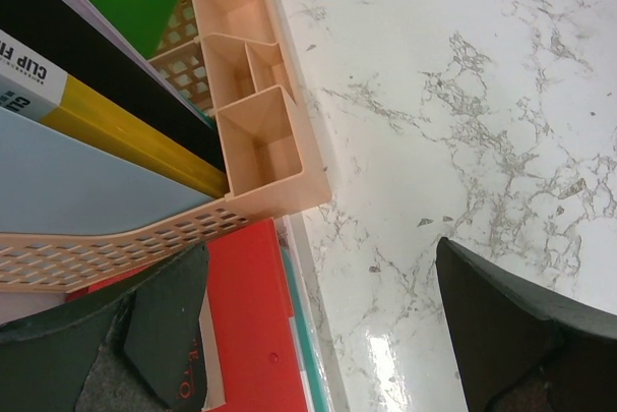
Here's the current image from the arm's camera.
the peach desk organiser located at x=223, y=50 left/right of gripper: left
the red plastic folder L/R of the gripper: left
gripper tip distance to the bare marble: 30.3 centimetres
